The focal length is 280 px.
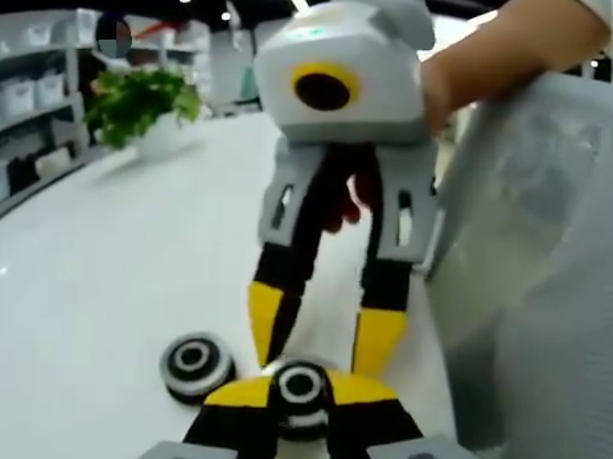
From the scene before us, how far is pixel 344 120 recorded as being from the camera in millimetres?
120

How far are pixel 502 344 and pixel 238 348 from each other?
176 mm

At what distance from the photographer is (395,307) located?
4.81 inches

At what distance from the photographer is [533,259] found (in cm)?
14.7

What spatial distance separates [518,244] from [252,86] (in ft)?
6.61

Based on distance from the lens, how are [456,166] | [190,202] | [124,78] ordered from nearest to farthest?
[456,166]
[190,202]
[124,78]

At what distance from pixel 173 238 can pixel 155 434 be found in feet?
0.73

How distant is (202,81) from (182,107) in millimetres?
3938

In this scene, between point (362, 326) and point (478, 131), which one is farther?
point (478, 131)

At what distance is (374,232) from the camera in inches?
5.36

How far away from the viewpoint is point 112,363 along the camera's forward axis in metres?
0.14

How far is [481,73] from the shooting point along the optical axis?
16.6 cm

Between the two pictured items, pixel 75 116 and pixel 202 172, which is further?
pixel 75 116

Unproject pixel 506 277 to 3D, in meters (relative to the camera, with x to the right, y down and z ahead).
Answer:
(0.146, 0.032, 0.165)

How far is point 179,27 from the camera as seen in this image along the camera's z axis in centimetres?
295.8

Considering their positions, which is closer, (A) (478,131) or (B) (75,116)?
(A) (478,131)

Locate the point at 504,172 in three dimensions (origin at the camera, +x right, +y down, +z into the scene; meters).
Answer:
(0.162, -0.049, 0.187)

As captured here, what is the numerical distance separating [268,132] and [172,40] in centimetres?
319.2

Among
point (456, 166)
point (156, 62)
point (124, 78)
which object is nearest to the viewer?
point (456, 166)

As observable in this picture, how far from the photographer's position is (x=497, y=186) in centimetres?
19.2

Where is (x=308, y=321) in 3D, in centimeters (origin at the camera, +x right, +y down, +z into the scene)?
(0.2, 6.0, 17.8)

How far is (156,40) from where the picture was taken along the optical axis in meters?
2.47

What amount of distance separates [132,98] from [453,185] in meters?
0.73
